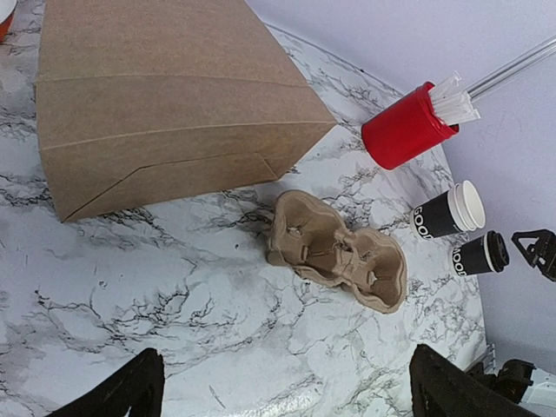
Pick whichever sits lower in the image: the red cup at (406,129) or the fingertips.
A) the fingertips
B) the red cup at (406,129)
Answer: A
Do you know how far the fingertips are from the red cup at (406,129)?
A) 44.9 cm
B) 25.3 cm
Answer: A
